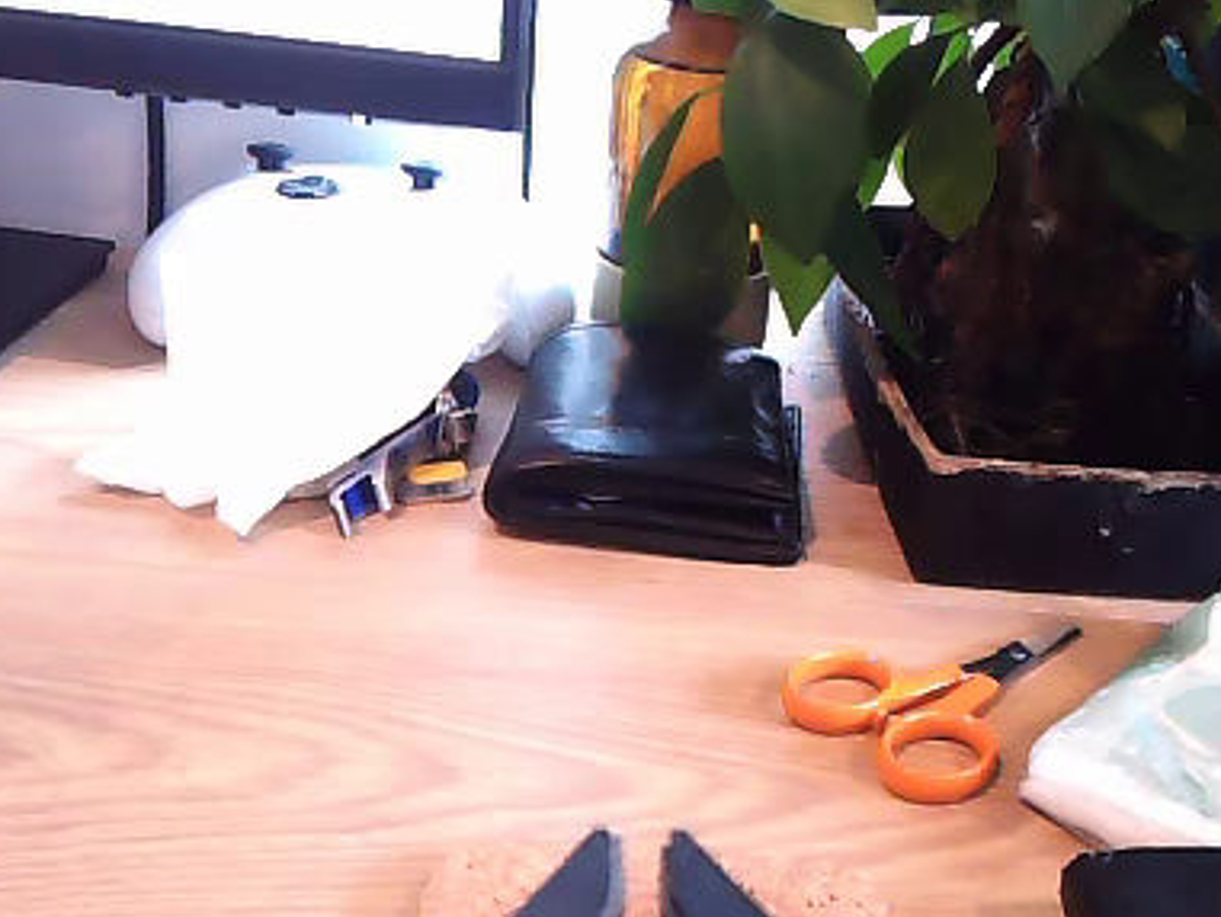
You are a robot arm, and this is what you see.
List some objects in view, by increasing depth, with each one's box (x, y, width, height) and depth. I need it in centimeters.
- orange scissors: [782, 625, 301, 180]; 36.4 cm
- black leather wallet: [484, 327, 320, 237]; 43.2 cm
- white plastic object: [128, 167, 458, 199]; 50.6 cm

